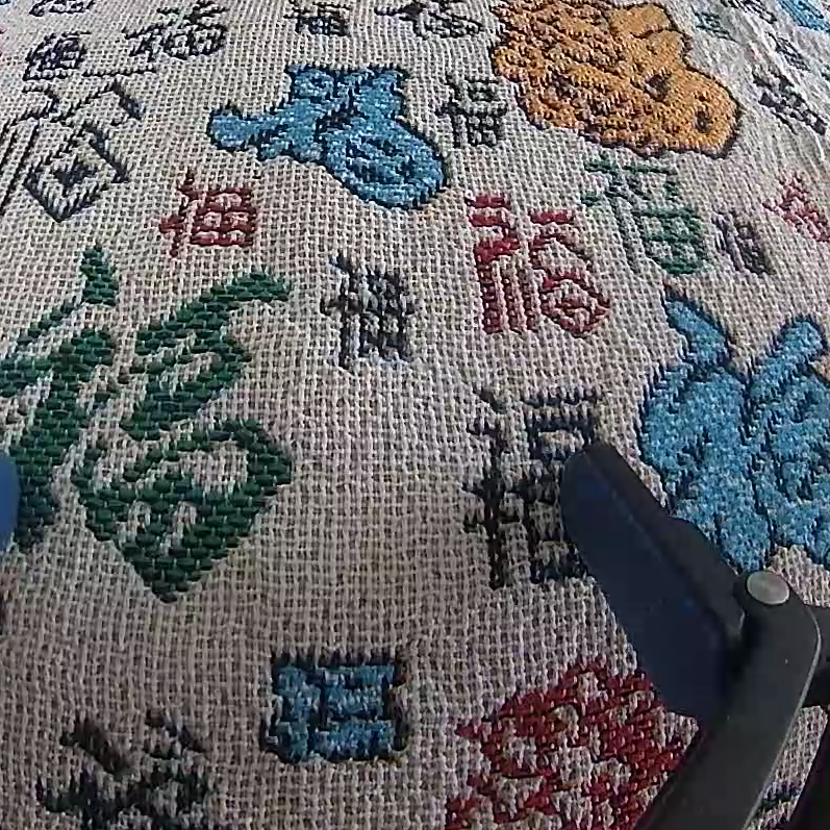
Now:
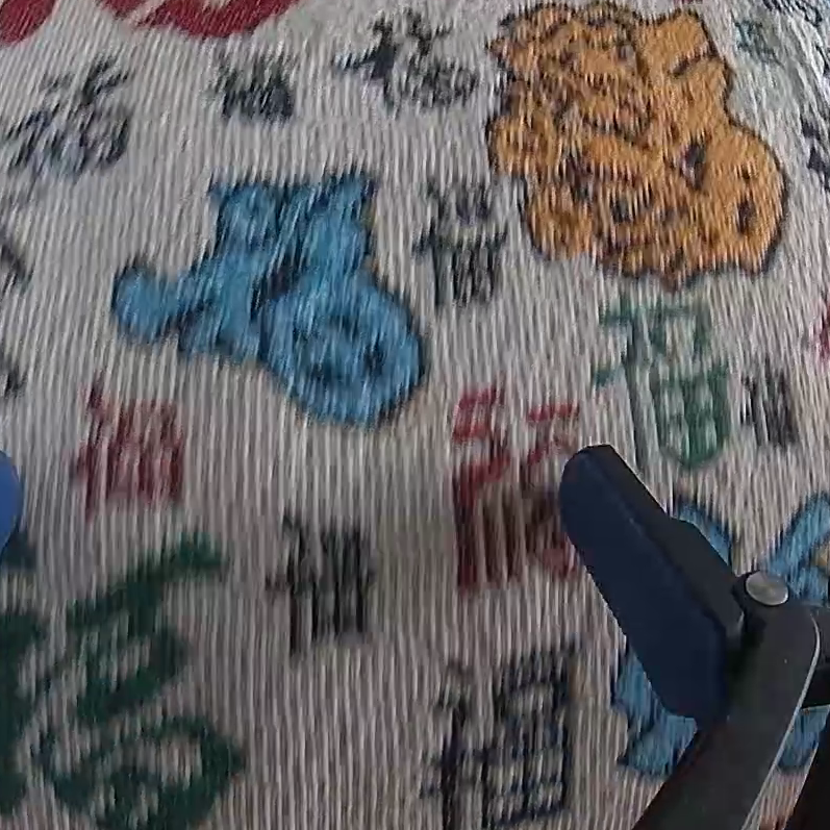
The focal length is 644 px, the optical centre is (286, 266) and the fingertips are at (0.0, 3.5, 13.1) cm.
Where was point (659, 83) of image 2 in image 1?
[627, 40]
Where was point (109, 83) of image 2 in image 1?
[210, 12]
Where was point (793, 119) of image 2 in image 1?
[745, 73]
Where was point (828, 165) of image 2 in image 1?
[779, 103]
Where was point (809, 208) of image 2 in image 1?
[762, 125]
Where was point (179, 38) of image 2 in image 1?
out of view
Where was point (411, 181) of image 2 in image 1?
[434, 75]
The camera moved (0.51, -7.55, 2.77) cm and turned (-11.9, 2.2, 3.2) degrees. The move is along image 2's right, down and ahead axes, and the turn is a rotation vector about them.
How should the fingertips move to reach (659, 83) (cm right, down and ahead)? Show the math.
Same point in image 1: (627, 40)
Lens distortion: too large to triangulate
Estimated depth ~ 15.1 cm
Right of the camera ~ 10.3 cm
Down from the camera ~ -5.1 cm
Offset = (right, down, depth) - fingertips = (10.3, -5.1, 15.1) - (0.0, 3.5, 13.1) = (10.3, -8.6, 2.0) cm
Would closing now pinch that exact spot? no
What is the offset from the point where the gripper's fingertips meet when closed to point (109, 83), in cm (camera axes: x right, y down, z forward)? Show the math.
Same point in image 1: (210, 12)
Lens distortion: small
Without the rotation = (210, 12) rotated by (11.9, -2.2, -3.2) degrees = (155, -155)
Parallax in y = -155 - 83 = -238 px
Pixels from centre = -155 - 266 = -421 px
Depth = (focal length * move down - pixels from centre * move ahead) / parallax = (644 * (-7.55) - (-421) * 2.77) / (-238) = (-4862.2 - (-1166.17)) / (-238) = -3696.03 / (-238) = 15.5 cm
Right of the camera ~ -4.5 cm
Down from the camera ~ -4.7 cm
Offset = (right, down, depth) - fingertips = (-4.5, -4.7, 15.5) - (0.0, 3.5, 13.1) = (-4.5, -8.2, 2.4) cm
Would closing now pinch that exact spot? no
